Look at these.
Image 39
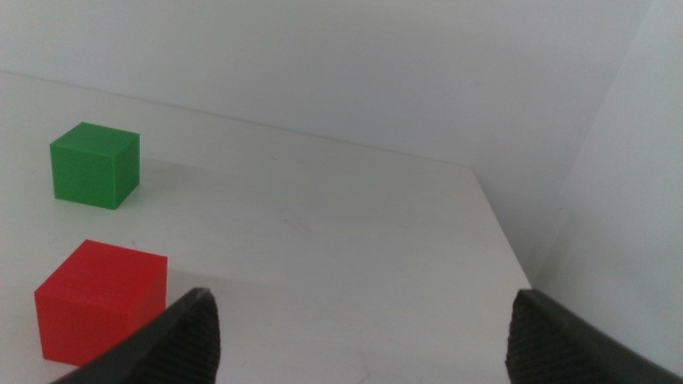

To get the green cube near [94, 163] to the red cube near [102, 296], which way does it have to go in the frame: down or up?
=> down
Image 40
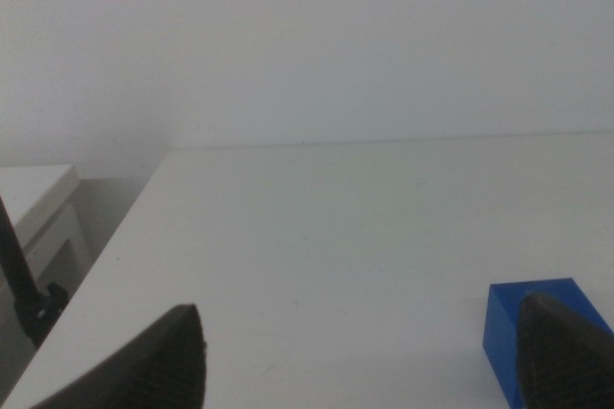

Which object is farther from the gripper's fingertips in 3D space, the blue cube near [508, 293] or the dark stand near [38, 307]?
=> the dark stand
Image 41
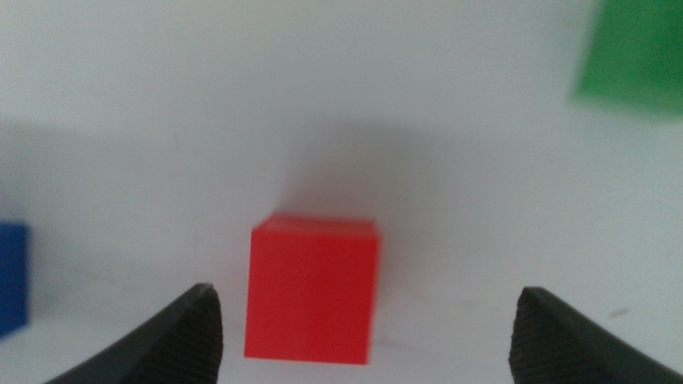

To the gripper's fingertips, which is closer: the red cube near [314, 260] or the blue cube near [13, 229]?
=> the red cube
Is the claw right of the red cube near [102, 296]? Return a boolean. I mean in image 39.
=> true
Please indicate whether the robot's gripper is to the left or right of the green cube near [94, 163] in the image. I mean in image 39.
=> right
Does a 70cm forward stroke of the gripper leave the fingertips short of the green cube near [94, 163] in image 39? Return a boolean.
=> false
